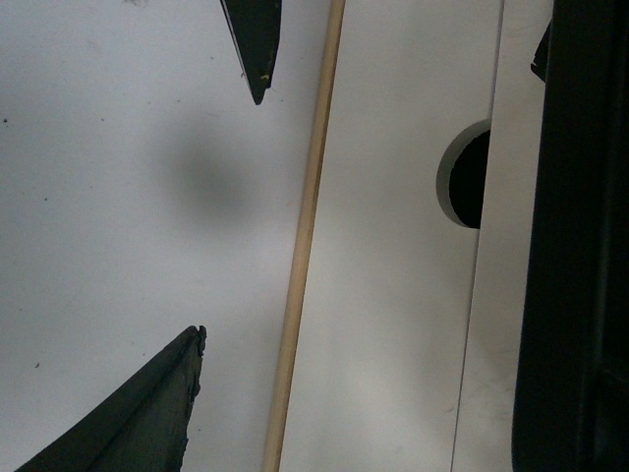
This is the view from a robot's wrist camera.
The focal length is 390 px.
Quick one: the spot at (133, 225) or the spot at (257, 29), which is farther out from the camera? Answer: the spot at (133, 225)
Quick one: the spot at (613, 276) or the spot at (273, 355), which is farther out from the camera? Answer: the spot at (273, 355)
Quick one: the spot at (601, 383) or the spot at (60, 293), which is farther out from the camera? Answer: the spot at (60, 293)
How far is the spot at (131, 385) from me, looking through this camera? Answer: roughly 3.1 in
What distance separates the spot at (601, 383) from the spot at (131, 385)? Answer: roughly 3.6 in
